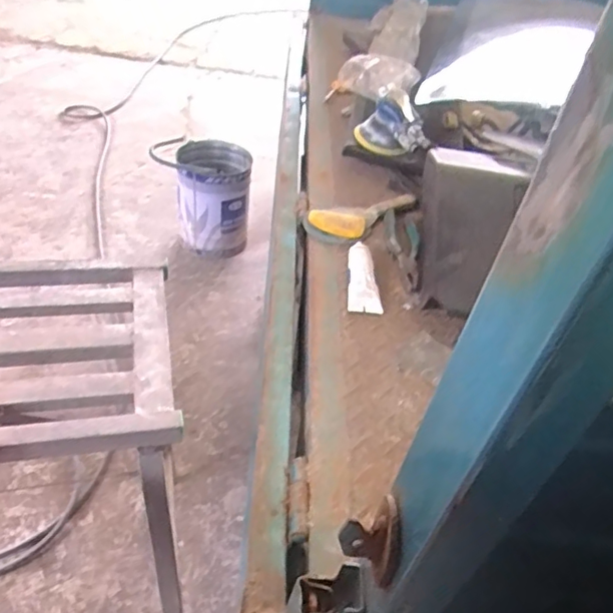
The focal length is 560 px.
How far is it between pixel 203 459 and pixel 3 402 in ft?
2.705

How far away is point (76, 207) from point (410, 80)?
1.500 metres

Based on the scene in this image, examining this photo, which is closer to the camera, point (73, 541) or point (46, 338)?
point (46, 338)

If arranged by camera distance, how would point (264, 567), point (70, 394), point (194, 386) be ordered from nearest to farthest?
point (264, 567) → point (70, 394) → point (194, 386)

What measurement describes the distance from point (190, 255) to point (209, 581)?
121.0 centimetres

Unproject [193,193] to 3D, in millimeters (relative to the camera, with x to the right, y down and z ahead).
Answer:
(-402, -402, 2011)

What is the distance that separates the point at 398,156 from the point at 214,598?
1011 mm

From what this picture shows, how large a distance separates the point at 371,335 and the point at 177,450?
82.3cm

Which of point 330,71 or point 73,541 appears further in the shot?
point 330,71

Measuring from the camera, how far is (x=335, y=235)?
99.4 centimetres

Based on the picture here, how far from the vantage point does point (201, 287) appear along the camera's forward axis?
79.12 inches

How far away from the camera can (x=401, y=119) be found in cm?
114.3

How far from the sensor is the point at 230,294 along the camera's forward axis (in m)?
2.004

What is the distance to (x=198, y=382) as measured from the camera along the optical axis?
163.1 centimetres

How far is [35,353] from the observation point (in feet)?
2.481

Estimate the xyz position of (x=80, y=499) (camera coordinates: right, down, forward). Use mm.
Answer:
(-530, 453, 1325)

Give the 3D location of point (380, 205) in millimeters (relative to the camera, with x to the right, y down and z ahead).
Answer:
(141, -193, 1080)

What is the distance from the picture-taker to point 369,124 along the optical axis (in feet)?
3.913

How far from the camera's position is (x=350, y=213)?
104.5 centimetres

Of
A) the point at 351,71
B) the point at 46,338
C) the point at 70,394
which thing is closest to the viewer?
the point at 70,394

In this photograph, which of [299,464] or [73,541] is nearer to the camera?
[299,464]

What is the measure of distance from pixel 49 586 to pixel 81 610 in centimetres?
8.9

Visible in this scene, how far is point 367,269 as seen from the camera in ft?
2.979
